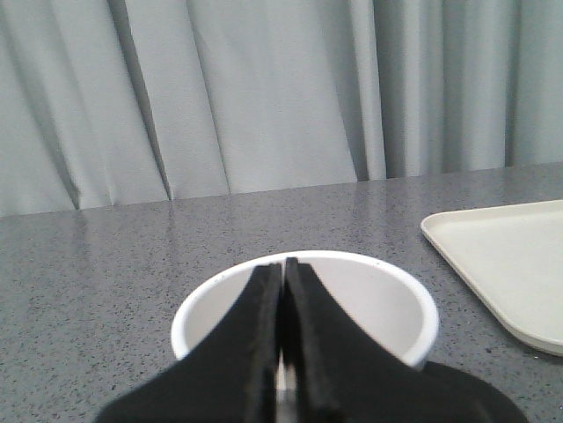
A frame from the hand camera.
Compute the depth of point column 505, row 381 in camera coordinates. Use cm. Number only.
23.3
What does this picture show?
It shows a white round-rimmed dish close to a dark gripper on a speckled grey surface, with a pale tray-like object to the right and a light curtain behind.
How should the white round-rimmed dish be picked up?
Gently, by its rim.
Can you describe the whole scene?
A dark, speckled tabletop or counter fills the lower part of the view, with a pale grey curtain hanging behind it. A white dish with a rounded rim is in front, partly hidden by the dark gripper. A flat, off-white tray-like object with rounded corners is cut off by the right edge.
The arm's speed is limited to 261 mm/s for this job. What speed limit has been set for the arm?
The arm's speed limit is 261 mm/s.
